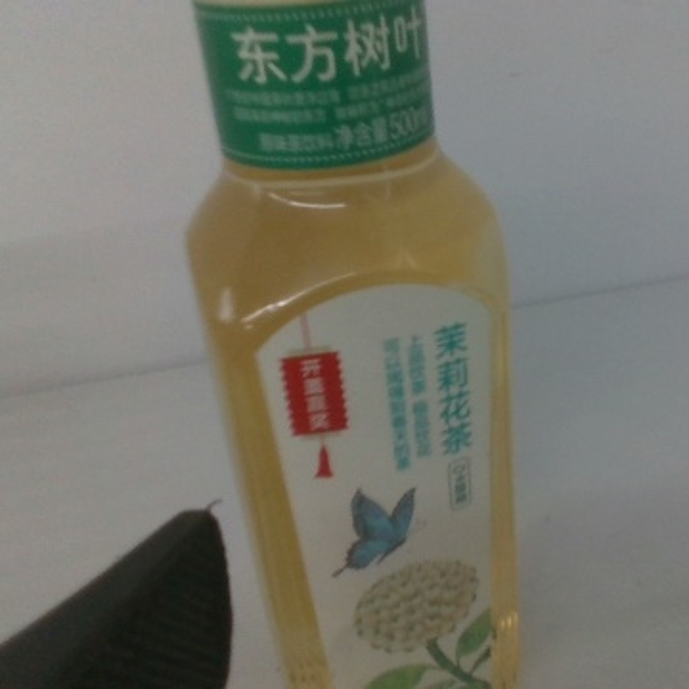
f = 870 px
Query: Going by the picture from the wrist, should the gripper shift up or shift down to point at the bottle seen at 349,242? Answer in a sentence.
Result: Aiming the end effector at the bottle seen at 349,242 requires, in the camera image, a move up.
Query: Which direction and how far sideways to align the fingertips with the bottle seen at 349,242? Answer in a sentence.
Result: I need to move sideways to line up with the bottle seen at 349,242, and the move is 2.4 cm to the left.
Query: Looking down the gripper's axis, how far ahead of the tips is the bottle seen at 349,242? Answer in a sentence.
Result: The gripper's remaining advance to be level with the bottle seen at 349,242 is 4.7 cm.
